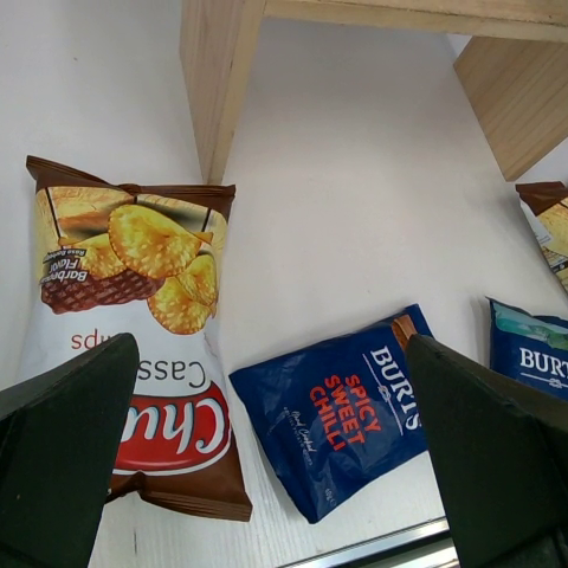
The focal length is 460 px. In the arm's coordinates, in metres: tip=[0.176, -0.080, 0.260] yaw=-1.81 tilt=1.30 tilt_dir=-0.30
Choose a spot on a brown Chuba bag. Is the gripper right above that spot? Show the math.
Brown Chuba bag: pixel (173, 343)
Spot straight below the gripper: (209, 427)
Error right in the picture ~ -0.031 m
Error up in the picture ~ 0.054 m
Picture right, in the arm's axes = (cos(yaw), sin(yaw)) = (cos(-1.81), sin(-1.81)) = (-0.237, -0.972)
Picture up, in the arm's axes = (-sin(yaw), cos(yaw)) = (0.972, -0.237)
Move = error right * picture right + error up * picture up = -0.031 * (-0.237, -0.972) + 0.054 * (0.972, -0.237) = (0.060, 0.017) m
New position = tip + move = (0.176, -0.080) + (0.060, 0.017) = (0.236, -0.063) m
Length of the move = sqrt(0.060**2 + 0.017**2) = 0.062 m
Lined up (within 0.02 m)? 0.062 >= 0.02, so no
